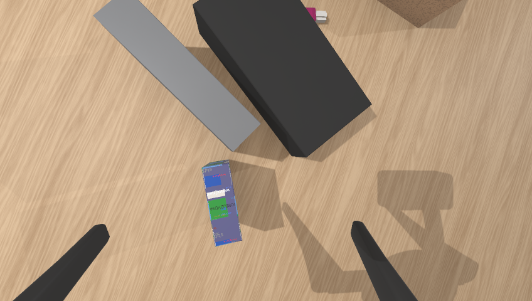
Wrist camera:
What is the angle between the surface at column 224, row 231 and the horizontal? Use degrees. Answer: 0
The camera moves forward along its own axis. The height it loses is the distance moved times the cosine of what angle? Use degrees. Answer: 9
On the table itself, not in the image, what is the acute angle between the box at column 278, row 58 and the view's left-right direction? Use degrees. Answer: 52
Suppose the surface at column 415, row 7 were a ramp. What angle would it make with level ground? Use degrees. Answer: 90
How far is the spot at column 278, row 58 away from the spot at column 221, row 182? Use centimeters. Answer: 13.7
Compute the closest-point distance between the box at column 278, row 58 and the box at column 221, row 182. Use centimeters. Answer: 6.5
